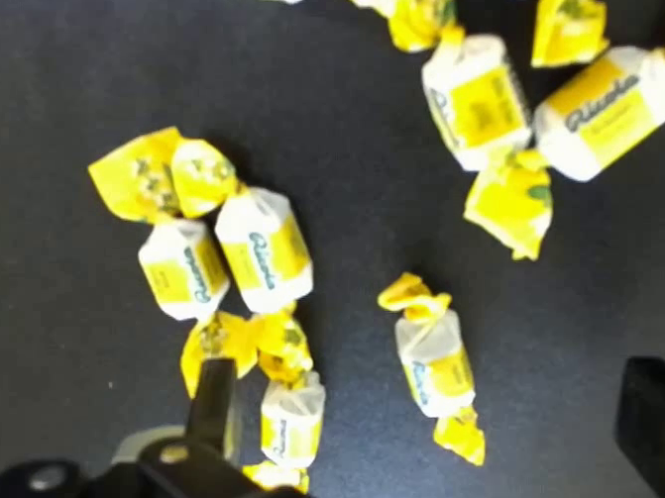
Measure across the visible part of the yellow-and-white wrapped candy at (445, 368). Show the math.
Real size ≈ 1.5 cm
Opposite edges: (407, 382), (468, 360)
Size in the image = √((468 - 407)² + (382 - 360)²) = 65 px
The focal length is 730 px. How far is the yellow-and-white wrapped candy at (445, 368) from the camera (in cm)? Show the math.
Depth = focal length × real size / size in the image = 730 × 1.5 / 65 = 16.8 cm
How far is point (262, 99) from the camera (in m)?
0.155
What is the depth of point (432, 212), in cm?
16.3
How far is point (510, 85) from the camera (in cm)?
13.5
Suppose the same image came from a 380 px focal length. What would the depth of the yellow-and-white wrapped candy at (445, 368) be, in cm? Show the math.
Depth = focal length × real size / size in the image = 380 × 1.5 / 65 = 8.8 cm
